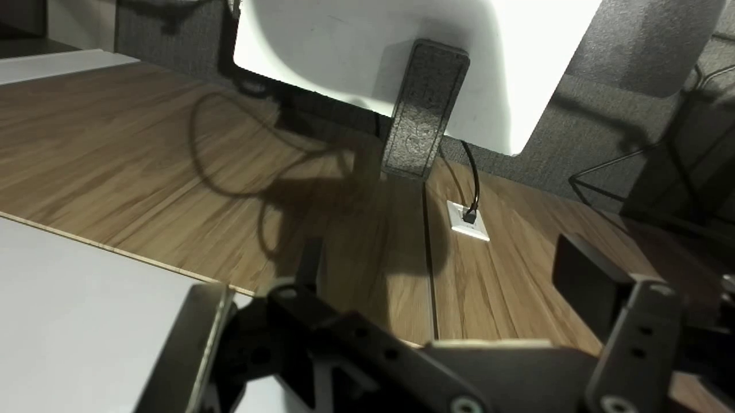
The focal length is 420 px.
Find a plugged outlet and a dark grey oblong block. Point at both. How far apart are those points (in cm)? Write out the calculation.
Plugged outlet: at (473, 230), depth ≈ 90.9 cm
Dark grey oblong block: at (437, 67), depth ≈ 38.2 cm
Difference in the image plane ≈ 24.2 cm
Depth difference = 90.9 − 38.2 = 52.7 cm
Total distance = √(difference in the image plane² + depth difference²) = √(24.2² + 52.7²) = 58.0 cm
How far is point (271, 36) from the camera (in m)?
0.397
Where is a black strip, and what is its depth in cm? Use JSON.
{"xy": [427, 233], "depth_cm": 82.9}
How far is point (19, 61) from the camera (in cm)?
100.9
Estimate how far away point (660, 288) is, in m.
0.117
